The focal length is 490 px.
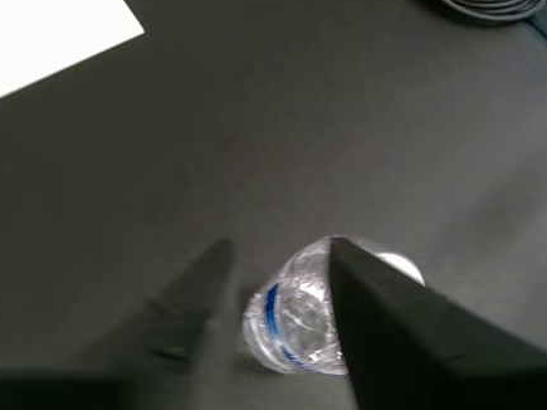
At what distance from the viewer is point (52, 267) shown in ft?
1.146

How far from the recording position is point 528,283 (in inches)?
16.69

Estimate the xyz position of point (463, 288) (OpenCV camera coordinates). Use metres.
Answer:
(0.152, 0.067, 0.411)

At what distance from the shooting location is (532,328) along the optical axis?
1.347 ft

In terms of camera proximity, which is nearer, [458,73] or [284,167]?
[284,167]

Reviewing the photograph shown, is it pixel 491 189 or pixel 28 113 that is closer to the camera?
pixel 28 113

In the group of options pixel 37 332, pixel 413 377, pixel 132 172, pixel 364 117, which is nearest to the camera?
pixel 413 377

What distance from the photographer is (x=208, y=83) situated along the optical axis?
42.8 centimetres

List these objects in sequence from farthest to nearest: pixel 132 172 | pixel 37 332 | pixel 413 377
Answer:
1. pixel 132 172
2. pixel 37 332
3. pixel 413 377

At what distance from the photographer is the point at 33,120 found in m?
0.383

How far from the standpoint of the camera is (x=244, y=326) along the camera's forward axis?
36.2cm

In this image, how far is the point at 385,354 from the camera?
0.076 m

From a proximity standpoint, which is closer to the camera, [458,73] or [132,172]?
[132,172]

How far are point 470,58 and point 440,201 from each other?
0.549 ft

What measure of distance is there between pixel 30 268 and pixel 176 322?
0.325 metres

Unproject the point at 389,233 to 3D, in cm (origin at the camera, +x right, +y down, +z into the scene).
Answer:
(9.4, 2.3, 41.4)

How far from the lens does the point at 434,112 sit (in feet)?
1.528

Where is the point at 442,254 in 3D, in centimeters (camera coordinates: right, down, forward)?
(13.7, 4.0, 41.7)

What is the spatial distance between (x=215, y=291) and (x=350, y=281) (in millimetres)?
25

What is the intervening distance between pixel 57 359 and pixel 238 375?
0.125 m

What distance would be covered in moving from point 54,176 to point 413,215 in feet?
0.965

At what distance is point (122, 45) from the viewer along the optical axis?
42.3cm

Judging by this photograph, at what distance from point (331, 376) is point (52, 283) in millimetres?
212
